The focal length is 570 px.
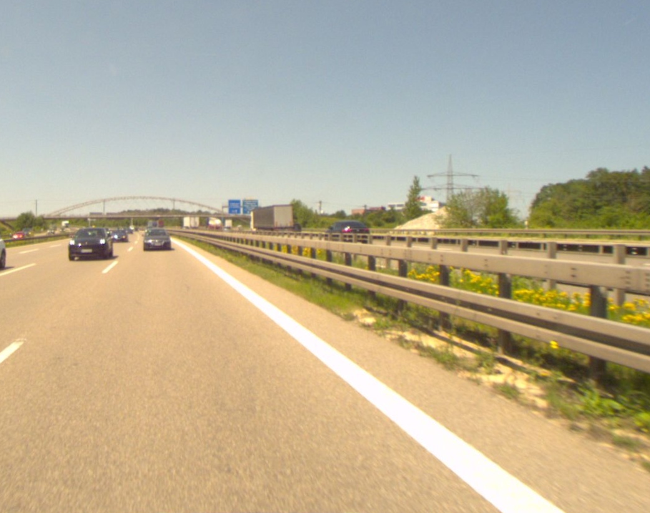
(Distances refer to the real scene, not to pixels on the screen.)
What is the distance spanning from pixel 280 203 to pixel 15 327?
64.8 metres

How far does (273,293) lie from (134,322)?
4601mm

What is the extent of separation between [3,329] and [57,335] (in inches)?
48.5

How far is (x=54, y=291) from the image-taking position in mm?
13780

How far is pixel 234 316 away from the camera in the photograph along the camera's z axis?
10.2 meters

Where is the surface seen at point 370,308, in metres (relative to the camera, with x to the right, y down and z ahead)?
(0.62, 0.92, 10.85)

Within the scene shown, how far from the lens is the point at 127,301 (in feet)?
39.4

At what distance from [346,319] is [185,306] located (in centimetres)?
328

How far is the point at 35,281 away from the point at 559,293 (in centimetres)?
1543

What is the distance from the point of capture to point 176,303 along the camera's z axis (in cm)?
1183

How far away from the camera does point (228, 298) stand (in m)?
12.8

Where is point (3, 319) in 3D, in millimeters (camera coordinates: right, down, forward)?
(-5996, 1215, 9490)

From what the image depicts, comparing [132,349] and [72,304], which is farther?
[72,304]

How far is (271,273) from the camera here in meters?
18.0

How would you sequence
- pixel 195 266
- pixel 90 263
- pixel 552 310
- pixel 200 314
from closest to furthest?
pixel 552 310, pixel 200 314, pixel 195 266, pixel 90 263

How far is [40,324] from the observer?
9.03m

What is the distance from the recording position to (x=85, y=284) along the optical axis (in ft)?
50.5

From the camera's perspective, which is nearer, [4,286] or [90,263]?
[4,286]

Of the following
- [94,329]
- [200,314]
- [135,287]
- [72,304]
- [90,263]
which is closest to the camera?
[94,329]

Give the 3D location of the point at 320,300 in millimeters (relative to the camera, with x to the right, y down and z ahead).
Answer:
(-284, 897, 12251)

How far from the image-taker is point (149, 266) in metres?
22.2

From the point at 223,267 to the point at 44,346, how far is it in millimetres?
13585
